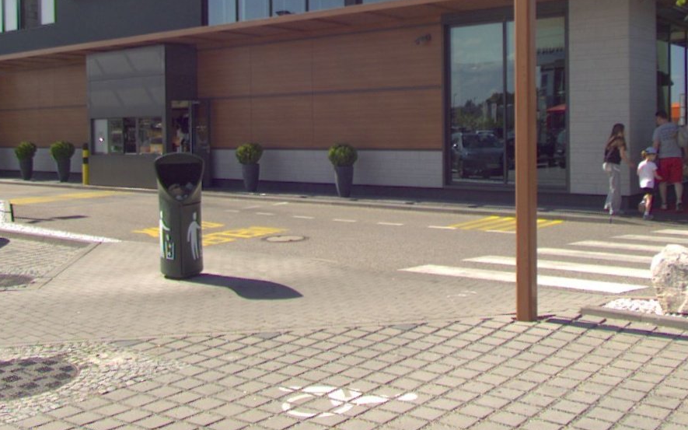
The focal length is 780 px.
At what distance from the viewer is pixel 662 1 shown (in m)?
15.1

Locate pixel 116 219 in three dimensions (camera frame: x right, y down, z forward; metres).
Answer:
(-4.50, 0.08, 15.30)

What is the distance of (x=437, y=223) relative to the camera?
13751 millimetres

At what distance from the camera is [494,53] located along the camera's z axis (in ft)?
53.0

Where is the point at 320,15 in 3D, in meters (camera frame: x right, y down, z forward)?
(-0.49, -4.10, 16.10)

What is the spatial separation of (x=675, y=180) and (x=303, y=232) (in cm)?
667

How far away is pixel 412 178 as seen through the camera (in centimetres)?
1702

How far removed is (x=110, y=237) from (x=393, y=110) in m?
7.11

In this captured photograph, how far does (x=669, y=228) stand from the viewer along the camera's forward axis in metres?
12.5

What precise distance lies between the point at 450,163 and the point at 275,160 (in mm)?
4957

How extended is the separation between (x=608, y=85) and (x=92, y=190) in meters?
14.6

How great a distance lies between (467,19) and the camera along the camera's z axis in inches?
622

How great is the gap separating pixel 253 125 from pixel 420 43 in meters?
5.48

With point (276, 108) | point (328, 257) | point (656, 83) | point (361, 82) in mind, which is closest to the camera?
point (328, 257)

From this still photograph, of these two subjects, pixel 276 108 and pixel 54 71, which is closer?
pixel 276 108

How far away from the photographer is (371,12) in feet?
51.6

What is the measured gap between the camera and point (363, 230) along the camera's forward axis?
1304cm

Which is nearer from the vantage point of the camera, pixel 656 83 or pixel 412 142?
pixel 656 83

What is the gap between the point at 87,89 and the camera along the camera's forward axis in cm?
2215

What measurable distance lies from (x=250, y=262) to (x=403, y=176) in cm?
807

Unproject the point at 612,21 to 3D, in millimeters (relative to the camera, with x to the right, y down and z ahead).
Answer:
(4899, -3438, 14046)

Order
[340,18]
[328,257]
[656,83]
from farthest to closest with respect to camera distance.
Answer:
[340,18]
[656,83]
[328,257]

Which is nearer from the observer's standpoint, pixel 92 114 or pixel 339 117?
pixel 339 117
